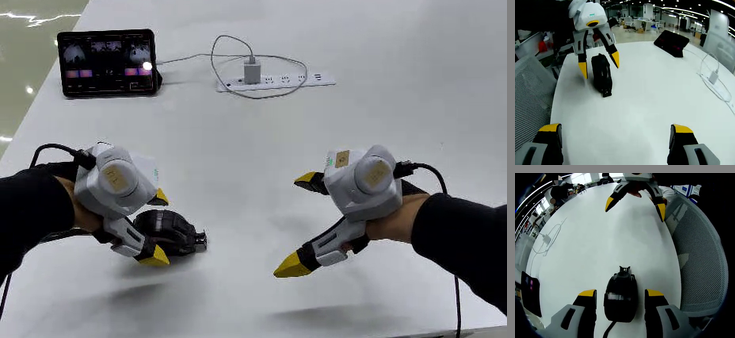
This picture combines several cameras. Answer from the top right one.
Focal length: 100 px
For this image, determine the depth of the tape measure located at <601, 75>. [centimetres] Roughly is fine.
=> 24
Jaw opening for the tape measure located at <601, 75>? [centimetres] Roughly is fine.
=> 5
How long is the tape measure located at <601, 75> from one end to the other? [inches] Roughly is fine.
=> 5
